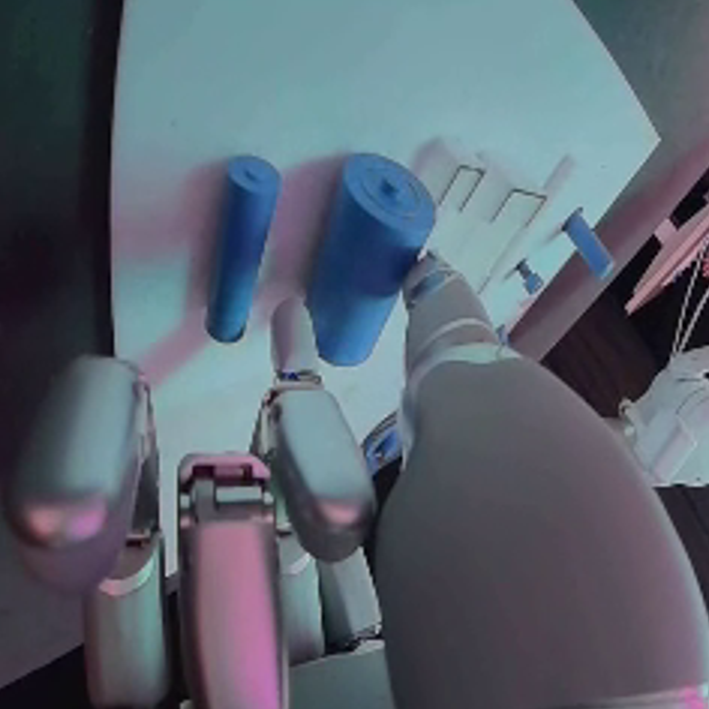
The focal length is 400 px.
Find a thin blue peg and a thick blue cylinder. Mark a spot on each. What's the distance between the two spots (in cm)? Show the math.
Thin blue peg: at (238, 244), depth ≈ 10.0 cm
Thick blue cylinder: at (368, 256), depth ≈ 12.0 cm
Gap across the image ≈ 3.4 cm
Depth gap = 12.0 − 10.0 = 2.0 cm
Straight-line distance = √(gap across the image² + depth gap²) = √(3.4² + 2.0²) = 3.9 cm
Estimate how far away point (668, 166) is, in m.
0.348
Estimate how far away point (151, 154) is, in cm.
7.8
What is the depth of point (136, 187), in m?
0.081
